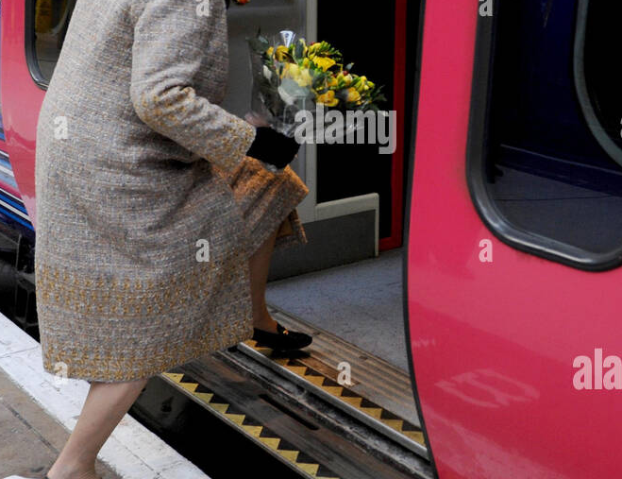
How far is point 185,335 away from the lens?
8.22ft

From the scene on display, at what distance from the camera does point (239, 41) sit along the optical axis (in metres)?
3.82

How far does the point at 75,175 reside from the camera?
230cm

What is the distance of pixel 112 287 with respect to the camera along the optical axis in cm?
237

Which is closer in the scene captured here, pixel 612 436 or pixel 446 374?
pixel 612 436

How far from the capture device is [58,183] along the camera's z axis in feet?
7.67

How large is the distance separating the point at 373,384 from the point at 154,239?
3.88ft

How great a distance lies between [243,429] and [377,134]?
5.86ft

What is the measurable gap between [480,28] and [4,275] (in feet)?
11.0

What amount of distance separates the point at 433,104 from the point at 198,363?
1706 millimetres

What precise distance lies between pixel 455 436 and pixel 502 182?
592 mm

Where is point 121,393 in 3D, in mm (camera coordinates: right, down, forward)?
(-455, 368, 2482)

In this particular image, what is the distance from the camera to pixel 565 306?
1.90 meters

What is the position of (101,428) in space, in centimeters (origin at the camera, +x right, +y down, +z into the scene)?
(-51, 46, 254)

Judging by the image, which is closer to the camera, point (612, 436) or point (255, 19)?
point (612, 436)

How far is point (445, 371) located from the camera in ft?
7.27

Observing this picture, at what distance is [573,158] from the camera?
74.9 inches

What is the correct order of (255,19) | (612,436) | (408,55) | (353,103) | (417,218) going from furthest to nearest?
(408,55), (255,19), (353,103), (417,218), (612,436)

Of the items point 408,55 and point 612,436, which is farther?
point 408,55

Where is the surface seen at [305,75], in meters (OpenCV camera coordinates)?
(-0.02, -0.45, 2.74)

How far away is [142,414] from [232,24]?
1452 millimetres

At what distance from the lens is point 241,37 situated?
150 inches

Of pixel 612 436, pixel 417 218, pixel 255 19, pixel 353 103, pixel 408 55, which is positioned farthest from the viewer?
pixel 408 55
